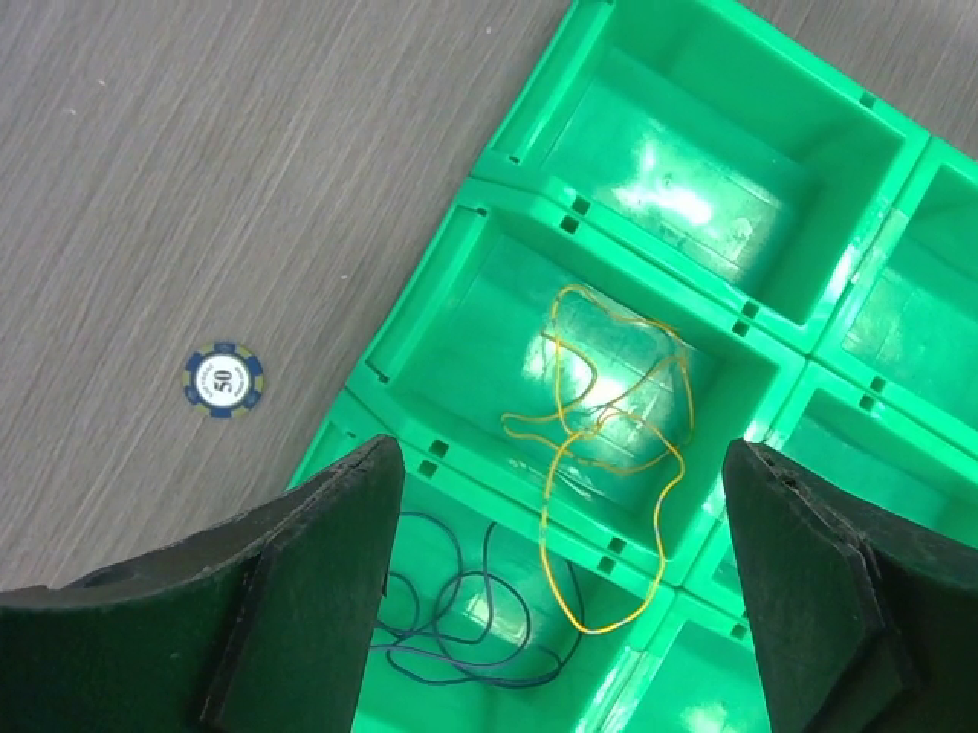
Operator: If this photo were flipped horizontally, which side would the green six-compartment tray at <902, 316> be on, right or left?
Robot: Left
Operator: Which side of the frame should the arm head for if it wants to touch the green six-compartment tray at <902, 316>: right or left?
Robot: Right
